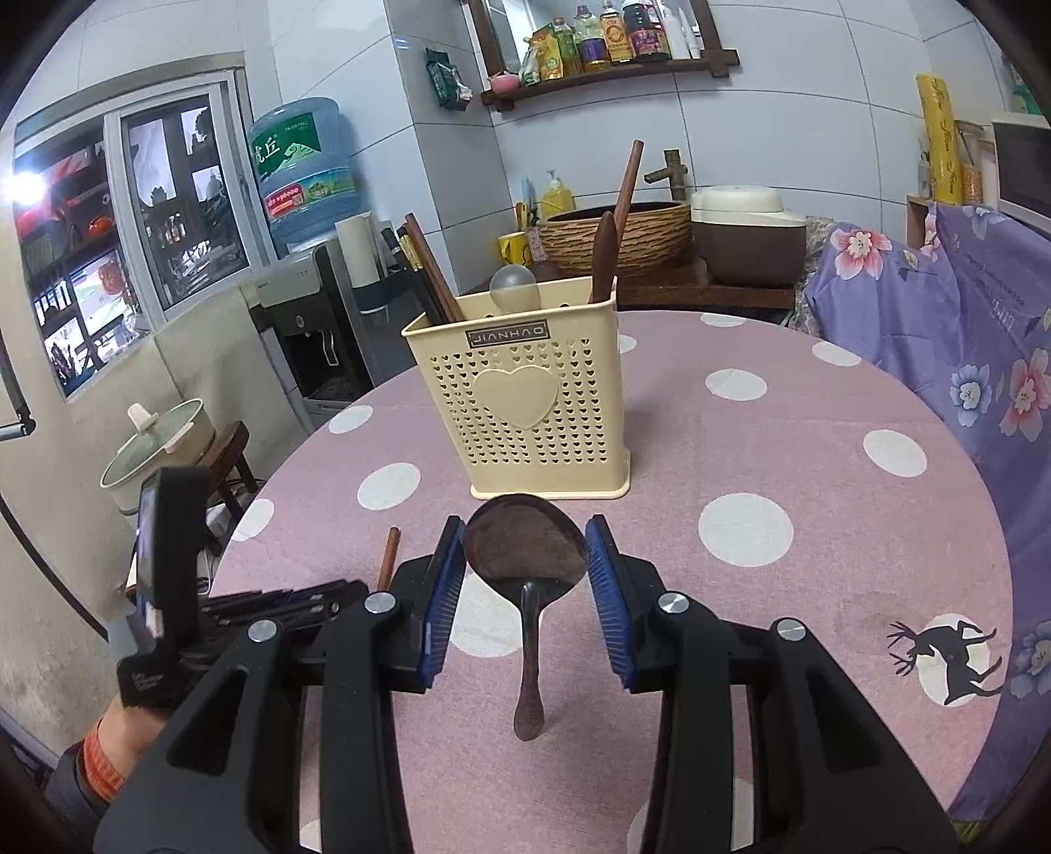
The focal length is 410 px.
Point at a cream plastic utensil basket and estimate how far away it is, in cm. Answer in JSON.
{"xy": [527, 395], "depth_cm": 26.5}
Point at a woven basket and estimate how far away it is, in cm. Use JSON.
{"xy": [658, 232], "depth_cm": 73.8}
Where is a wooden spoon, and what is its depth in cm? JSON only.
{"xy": [523, 546], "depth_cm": 10.6}
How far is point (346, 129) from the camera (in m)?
0.809
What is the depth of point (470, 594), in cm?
25.7
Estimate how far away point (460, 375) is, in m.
0.267
